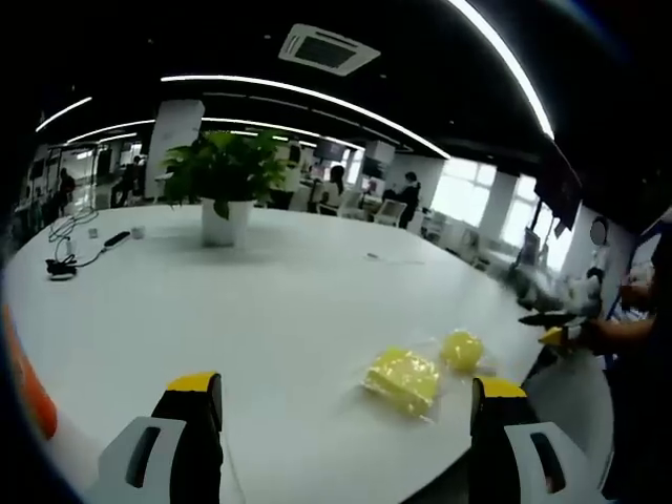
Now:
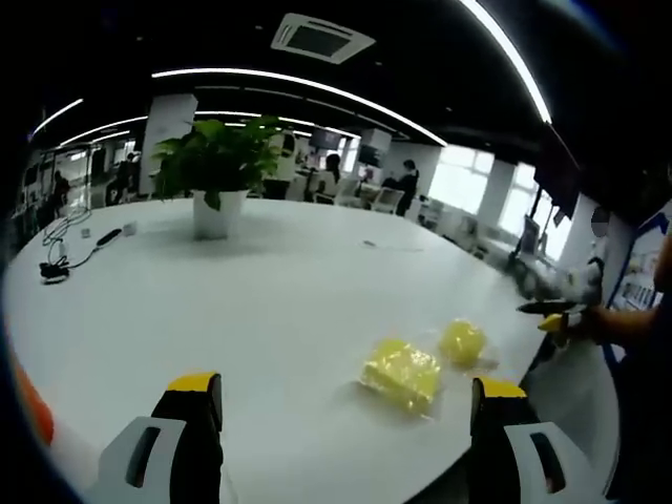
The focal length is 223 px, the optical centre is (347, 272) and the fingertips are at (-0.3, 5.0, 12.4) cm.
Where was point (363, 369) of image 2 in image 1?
[367, 374]
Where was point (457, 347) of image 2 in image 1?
[456, 355]
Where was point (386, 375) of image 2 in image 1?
[388, 379]
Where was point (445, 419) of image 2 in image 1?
[444, 421]
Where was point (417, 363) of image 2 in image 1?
[417, 370]
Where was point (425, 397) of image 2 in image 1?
[425, 400]
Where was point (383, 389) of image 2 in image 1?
[385, 392]
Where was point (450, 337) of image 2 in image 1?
[450, 346]
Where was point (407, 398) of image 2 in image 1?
[408, 401]
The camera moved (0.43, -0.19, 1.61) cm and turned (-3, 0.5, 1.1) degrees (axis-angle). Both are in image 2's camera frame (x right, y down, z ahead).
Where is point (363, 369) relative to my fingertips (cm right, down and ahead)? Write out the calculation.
Same point in image 1: (367, 374)
Lens distortion: small
Corrected for the turn = (367, 374) rotated by (3, -0.5, -1.1) degrees = (366, 360)
Shift in y = 360 - 369 = -9 px, too small to triangulate
Estimated depth: about 22.7 cm
Right of the camera: about 1.8 cm
Down from the camera: about 10.7 cm
From the fingertips = (right, down, depth) - fingertips = (1.8, 10.7, 22.7) - (-0.3, 5.0, 12.4) = (2.1, 5.7, 10.3) cm
Would closing now pinch that exact spot? no
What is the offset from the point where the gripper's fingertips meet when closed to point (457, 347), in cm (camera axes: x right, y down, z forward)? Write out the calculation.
Same point in image 1: (456, 355)
Lens distortion: too large to triangulate
Estimated depth: about 30.5 cm
Right of the camera: about 17.3 cm
Down from the camera: about 11.8 cm
From the fingertips = (right, down, depth) - fingertips = (17.3, 11.8, 30.5) - (-0.3, 5.0, 12.4) = (17.6, 6.8, 18.1) cm
Would closing now pinch that exact spot? no
